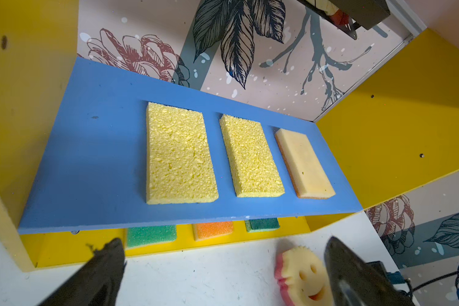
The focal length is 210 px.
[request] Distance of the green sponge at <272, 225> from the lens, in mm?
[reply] ~409 mm
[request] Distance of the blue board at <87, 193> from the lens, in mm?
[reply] ~185 mm
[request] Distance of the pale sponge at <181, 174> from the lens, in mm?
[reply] ~225 mm
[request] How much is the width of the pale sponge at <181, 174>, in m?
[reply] ~0.074 m
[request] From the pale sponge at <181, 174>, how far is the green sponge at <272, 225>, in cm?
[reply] ~26.8 cm
